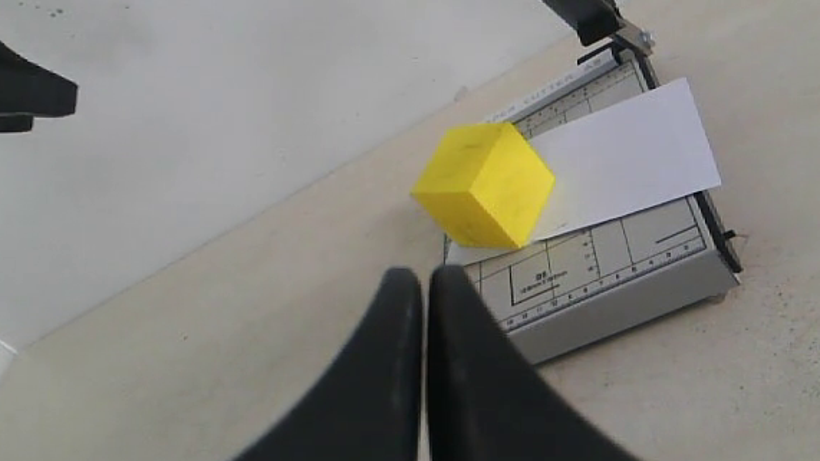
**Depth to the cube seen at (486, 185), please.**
approximately 44.2 centimeters

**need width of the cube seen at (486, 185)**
approximately 8.3 centimeters

